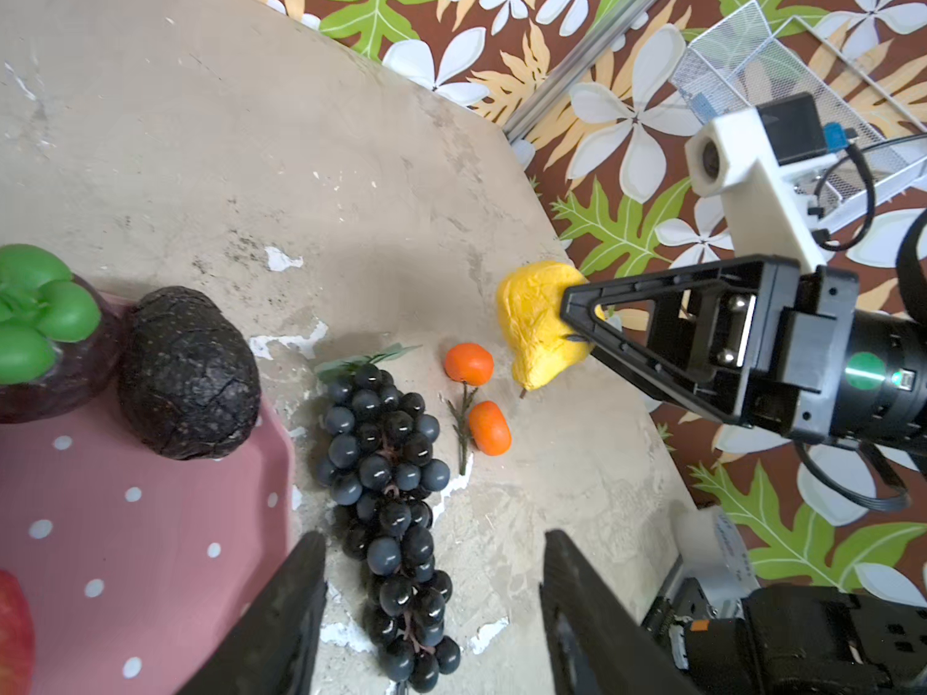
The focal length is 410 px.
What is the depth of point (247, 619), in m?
0.07
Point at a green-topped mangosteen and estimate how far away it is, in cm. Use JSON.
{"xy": [13, 332], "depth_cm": 14.2}
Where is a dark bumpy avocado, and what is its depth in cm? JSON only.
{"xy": [189, 386], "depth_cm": 17.5}
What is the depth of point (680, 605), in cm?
43.9
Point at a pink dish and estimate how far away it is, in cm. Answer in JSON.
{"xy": [140, 545], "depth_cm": 18.4}
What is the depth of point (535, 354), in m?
0.20
